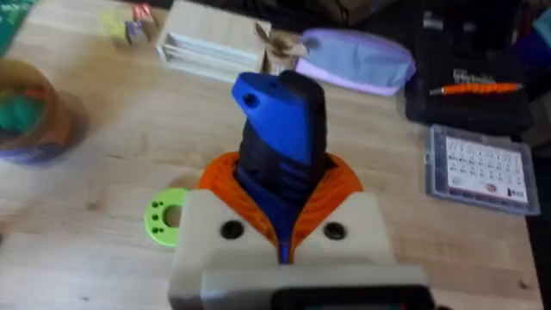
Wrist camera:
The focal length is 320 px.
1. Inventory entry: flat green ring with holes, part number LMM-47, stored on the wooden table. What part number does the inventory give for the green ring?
The inventory gives the green ring's part number as LMM-47.
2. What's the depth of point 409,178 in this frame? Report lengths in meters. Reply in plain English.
It's 0.609m away.
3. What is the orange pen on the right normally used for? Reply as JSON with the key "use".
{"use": "writing"}
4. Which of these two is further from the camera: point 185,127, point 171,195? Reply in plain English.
Point 185,127, it's more distant.
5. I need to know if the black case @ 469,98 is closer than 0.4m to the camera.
no
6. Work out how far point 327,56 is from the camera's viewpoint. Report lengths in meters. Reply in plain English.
It's about 0.643m away.
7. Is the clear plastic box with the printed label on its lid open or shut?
Shut
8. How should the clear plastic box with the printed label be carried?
Level, with the lid kept closed
